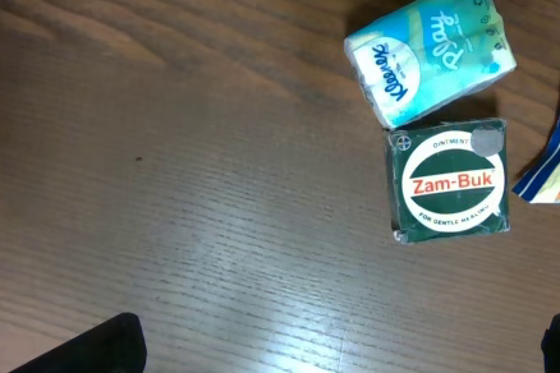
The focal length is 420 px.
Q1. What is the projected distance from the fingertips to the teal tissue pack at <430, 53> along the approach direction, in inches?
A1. 5.6 inches.

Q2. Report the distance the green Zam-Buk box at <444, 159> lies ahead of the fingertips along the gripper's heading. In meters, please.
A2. 0.137 meters.

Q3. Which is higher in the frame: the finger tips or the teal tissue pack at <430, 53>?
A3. The teal tissue pack at <430, 53>.

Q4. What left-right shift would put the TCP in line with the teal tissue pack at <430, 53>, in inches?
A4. 1.7 inches right.

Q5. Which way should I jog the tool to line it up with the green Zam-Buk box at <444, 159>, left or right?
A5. Right.

